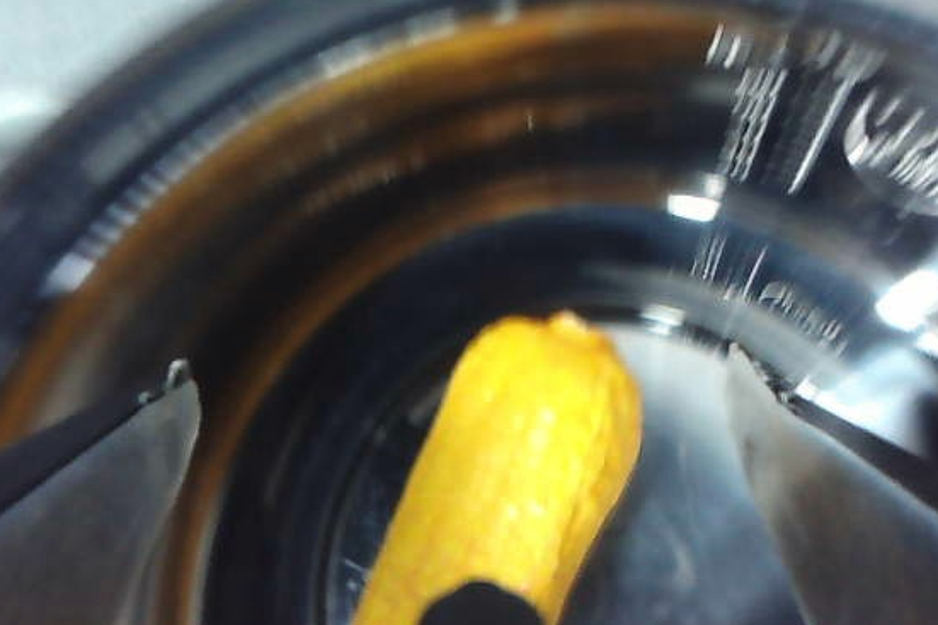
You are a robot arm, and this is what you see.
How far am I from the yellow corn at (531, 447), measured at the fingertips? It measures 2.0 cm.
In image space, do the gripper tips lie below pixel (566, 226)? Yes.
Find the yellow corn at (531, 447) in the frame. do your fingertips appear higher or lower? The fingertips are higher in the frame.
